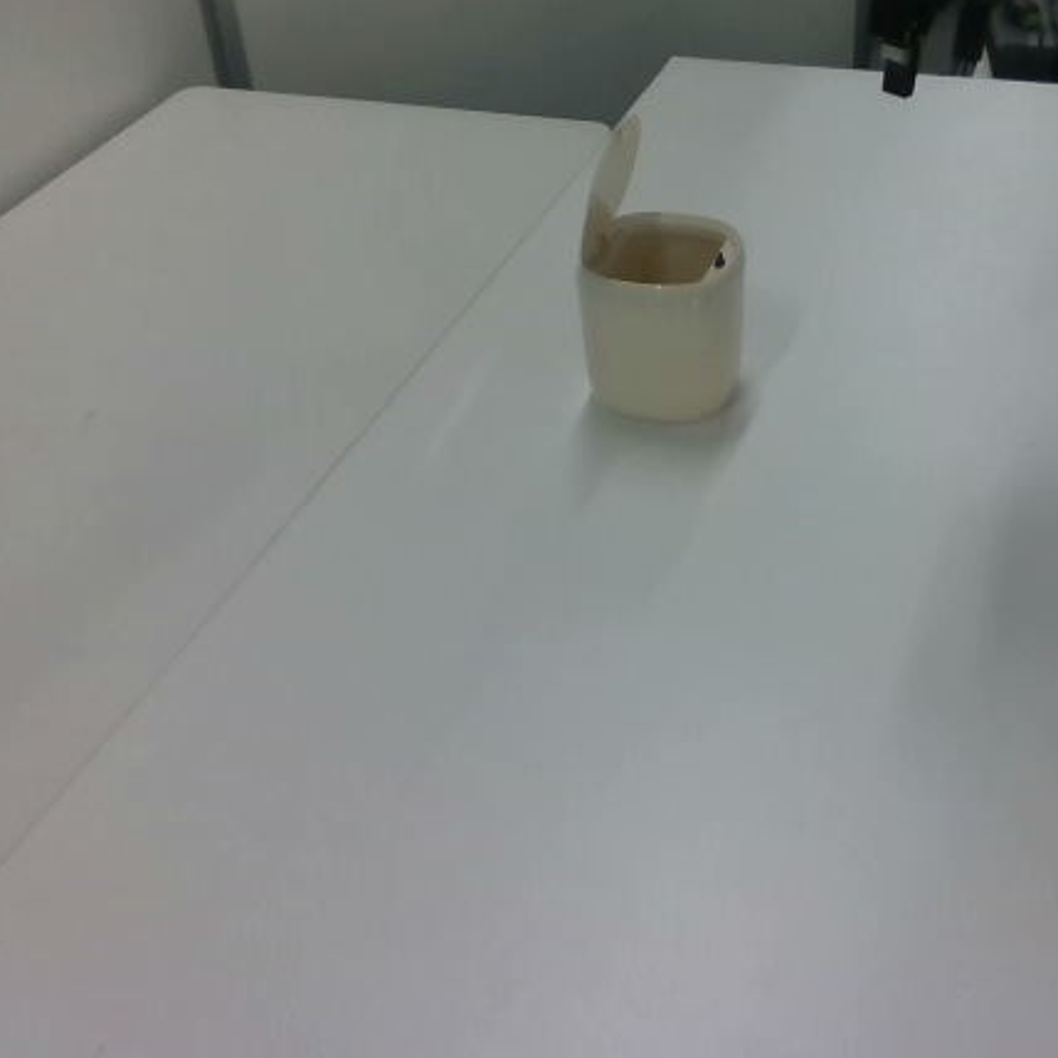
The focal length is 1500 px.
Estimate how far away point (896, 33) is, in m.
0.969
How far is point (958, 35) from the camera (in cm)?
106.6
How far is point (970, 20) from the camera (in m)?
1.054
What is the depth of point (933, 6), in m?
0.978
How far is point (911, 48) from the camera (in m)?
0.995
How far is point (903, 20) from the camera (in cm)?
96.4
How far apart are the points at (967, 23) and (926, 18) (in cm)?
8.9
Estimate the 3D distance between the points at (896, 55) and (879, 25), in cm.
3.1
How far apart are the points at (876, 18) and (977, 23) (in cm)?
11.5
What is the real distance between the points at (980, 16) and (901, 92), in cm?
9.2
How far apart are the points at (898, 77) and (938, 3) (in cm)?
5.3
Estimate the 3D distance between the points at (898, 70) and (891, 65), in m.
0.006
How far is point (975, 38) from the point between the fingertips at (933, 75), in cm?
4.4
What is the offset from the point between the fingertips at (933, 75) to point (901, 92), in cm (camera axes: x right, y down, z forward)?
-2.9, 2.0, -3.1
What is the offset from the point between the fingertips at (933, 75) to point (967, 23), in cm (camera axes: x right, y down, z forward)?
2.6, -3.9, 0.9
